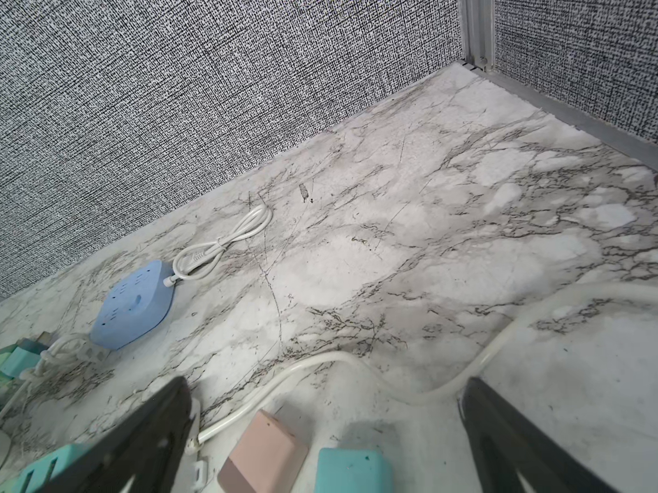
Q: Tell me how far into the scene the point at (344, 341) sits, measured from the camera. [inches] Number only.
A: 9.4
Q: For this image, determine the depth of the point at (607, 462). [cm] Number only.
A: 13.8
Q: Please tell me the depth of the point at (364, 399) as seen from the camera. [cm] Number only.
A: 20.3
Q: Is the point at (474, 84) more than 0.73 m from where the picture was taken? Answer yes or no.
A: no
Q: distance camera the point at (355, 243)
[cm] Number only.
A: 30.1
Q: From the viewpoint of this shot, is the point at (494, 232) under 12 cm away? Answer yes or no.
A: no
